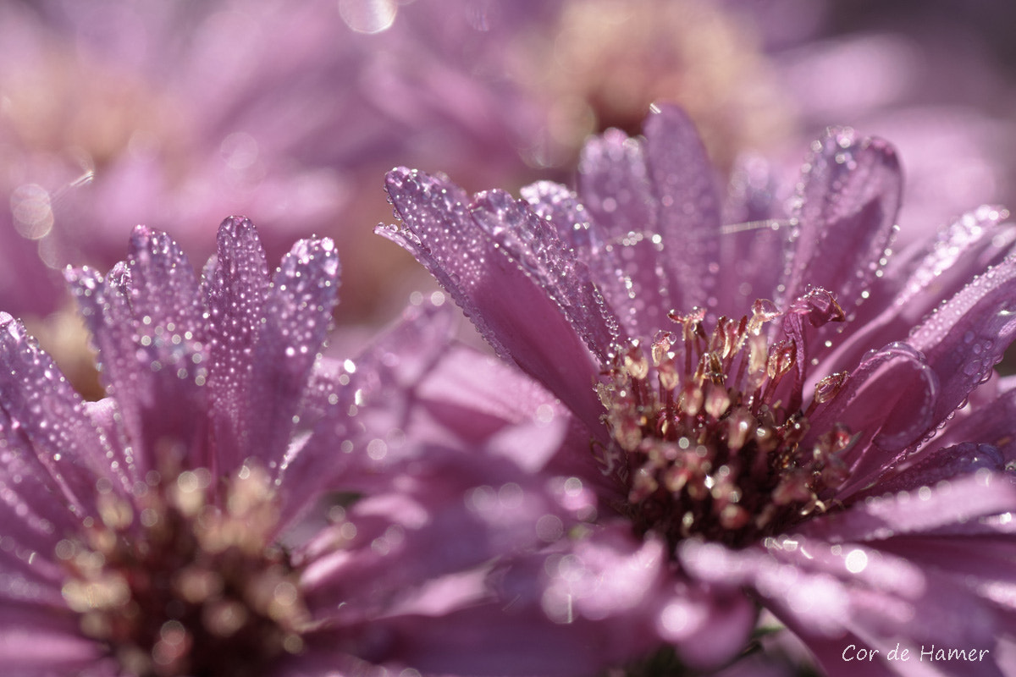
**What is the distance between the camera and the flower petal at pixel <492, 288>, in inches? Number only.**
2.4

**Where along the depth axis is the dark flower core at pixel <723, 426>, counting from the camera, in inches? Number only.**
2.5

**how far the dark flower core at pixel <723, 426> from the surface at <847, 481>
Give it in inches. Number only.**
0.2

**Give me the depth of the surface at <848, 338>. Give it in inches. Number only.**
2.6

